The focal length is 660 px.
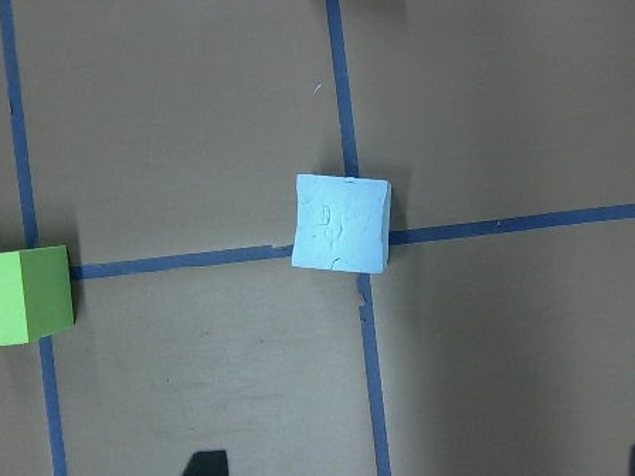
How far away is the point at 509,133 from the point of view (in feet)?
1.501

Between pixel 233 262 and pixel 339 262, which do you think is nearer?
pixel 339 262

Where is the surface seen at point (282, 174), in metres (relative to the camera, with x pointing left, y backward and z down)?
(0.025, -0.479, -0.046)

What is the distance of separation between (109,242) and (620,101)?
38.1cm

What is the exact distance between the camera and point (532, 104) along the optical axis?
45.5 cm

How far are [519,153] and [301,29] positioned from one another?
18.0cm

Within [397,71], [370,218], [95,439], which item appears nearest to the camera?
[370,218]

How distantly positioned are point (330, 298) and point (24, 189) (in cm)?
23.9

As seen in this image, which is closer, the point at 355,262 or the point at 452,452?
the point at 355,262

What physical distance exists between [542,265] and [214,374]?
9.85 inches

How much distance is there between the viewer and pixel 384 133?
469 millimetres

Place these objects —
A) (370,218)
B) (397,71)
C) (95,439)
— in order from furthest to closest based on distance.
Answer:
(95,439)
(397,71)
(370,218)

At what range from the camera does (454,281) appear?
466mm

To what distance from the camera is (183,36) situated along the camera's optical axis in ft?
1.589

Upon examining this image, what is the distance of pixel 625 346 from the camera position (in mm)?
453

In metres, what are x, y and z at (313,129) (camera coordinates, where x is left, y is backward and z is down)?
(0.002, -0.475, -0.078)

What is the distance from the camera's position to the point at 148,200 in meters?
0.492

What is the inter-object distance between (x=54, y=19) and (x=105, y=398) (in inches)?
11.07

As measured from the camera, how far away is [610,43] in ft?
1.463

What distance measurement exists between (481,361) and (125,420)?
0.867 feet

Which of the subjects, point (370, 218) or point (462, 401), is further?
point (462, 401)

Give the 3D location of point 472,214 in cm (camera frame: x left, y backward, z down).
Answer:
(-11.1, -46.3, -1.7)

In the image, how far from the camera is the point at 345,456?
48.1 cm
